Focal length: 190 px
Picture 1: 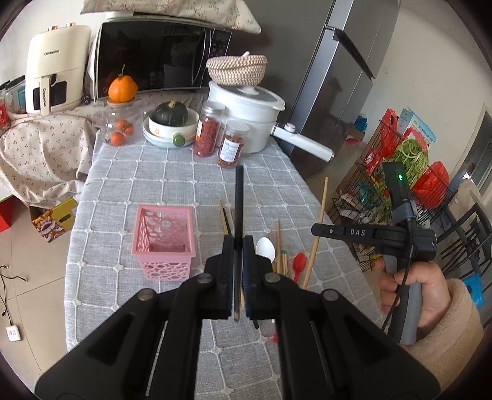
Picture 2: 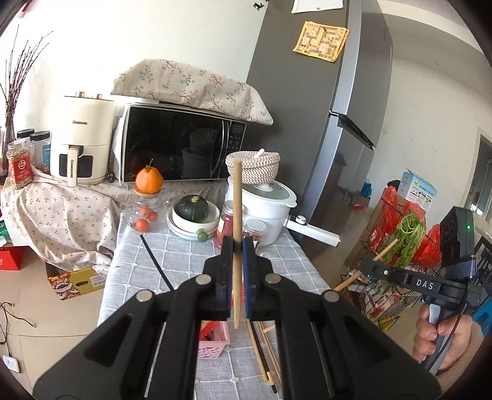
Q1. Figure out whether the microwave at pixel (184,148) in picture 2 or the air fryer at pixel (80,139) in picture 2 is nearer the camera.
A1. the air fryer

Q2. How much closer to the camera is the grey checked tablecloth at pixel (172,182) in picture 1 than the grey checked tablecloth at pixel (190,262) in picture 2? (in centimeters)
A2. 6.3 cm

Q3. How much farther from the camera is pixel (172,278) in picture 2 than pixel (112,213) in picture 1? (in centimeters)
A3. 9.9 cm

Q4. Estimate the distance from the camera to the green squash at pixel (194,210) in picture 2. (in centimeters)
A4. 55.0 cm

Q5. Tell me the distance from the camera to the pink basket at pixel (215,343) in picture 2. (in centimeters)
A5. 21.6 cm

